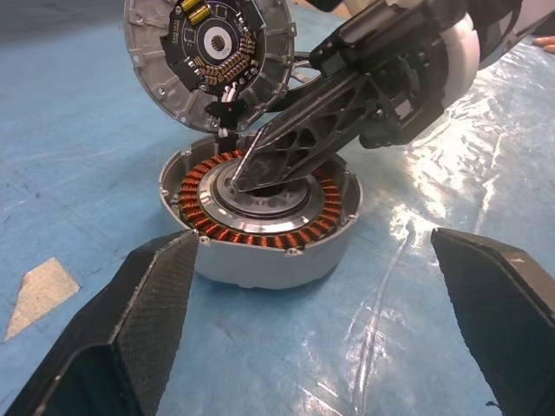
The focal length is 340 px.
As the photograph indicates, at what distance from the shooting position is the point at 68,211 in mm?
178

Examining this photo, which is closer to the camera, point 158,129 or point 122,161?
point 122,161

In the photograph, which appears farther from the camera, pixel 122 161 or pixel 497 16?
pixel 122 161

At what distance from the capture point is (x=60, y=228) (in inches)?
6.66

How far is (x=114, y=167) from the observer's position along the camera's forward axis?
0.685 feet

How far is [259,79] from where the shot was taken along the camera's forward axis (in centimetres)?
17.8

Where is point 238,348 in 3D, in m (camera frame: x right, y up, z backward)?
(-0.016, -0.056, -0.135)

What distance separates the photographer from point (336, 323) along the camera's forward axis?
0.15m

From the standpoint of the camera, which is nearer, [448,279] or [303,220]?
[448,279]

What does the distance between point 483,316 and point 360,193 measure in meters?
0.09

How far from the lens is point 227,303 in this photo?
14.8 cm

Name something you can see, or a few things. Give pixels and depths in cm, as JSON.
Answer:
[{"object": "lid", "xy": [207, 54], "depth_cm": 17.2}]

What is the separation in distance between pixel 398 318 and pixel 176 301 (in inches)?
4.29

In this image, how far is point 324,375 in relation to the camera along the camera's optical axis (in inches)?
5.15

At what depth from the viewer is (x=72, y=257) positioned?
0.16 meters

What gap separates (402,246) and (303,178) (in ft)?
0.22

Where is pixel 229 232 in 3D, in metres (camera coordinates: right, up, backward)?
(-0.021, -0.010, -0.145)

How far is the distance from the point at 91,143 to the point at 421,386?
231mm
